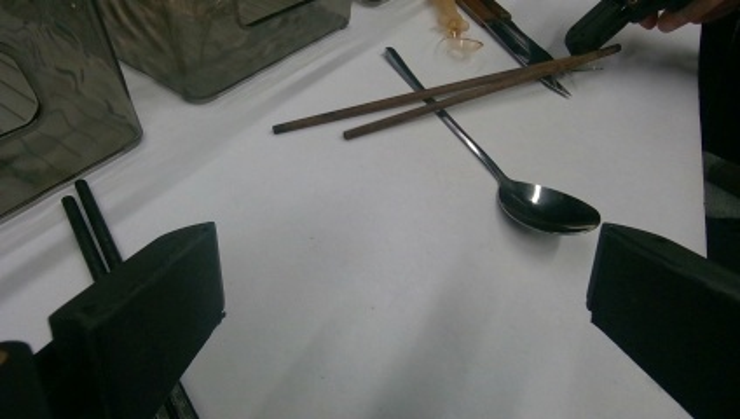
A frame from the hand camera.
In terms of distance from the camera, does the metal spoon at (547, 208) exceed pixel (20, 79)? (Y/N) Y
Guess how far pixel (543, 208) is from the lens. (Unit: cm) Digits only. 17.9
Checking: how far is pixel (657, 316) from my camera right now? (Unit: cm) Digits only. 6.8
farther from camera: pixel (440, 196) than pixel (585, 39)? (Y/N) N
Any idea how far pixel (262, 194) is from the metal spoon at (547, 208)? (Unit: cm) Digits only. 13.4
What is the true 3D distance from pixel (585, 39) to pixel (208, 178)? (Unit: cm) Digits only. 29.2
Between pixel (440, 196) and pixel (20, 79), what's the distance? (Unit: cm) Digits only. 17.1
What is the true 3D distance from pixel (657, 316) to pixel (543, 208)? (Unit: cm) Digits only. 11.7
